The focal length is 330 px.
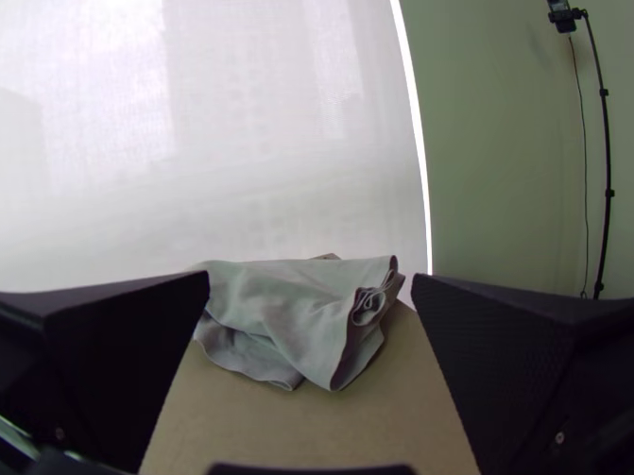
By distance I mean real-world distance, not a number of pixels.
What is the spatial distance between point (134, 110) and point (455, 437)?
637mm

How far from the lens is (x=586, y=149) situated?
0.917m

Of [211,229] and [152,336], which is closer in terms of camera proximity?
[152,336]

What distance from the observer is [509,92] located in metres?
0.778

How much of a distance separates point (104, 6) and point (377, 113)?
0.617 m

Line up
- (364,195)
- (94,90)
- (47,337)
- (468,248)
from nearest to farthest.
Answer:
(47,337), (94,90), (364,195), (468,248)

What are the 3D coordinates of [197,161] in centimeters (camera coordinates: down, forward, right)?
(-13.4, 54.3, -21.6)

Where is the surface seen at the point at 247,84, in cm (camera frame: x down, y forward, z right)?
(-28.0, 54.1, -12.9)

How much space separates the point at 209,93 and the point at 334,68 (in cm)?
25.7

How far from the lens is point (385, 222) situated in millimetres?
706

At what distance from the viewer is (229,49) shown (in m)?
0.512

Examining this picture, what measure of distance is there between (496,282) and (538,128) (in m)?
0.530

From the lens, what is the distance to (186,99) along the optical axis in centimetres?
51.0

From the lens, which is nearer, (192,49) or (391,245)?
(192,49)

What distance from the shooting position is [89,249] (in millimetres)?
501

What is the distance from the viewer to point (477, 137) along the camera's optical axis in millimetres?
757

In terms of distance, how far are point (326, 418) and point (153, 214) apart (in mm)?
463

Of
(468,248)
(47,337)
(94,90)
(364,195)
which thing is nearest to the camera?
(47,337)

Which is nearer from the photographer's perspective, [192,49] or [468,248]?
[192,49]

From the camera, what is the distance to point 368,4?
578 millimetres

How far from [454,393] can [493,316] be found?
32 millimetres

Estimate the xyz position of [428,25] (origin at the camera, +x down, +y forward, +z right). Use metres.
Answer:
(-0.510, 0.639, 0.280)

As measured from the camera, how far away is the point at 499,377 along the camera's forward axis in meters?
0.061
